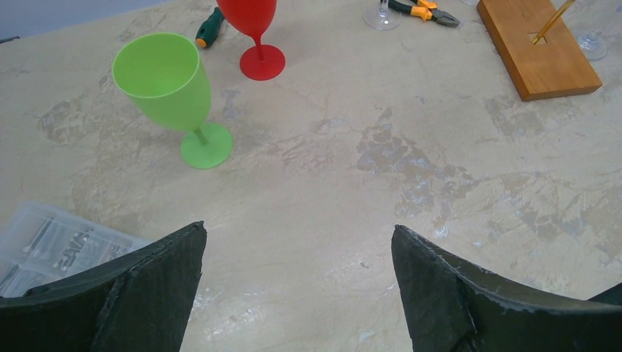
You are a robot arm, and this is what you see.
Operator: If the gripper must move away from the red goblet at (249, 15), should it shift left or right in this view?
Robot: right
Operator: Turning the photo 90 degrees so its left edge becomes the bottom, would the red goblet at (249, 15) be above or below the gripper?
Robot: below
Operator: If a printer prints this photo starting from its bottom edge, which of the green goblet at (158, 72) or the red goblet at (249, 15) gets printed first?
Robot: the green goblet
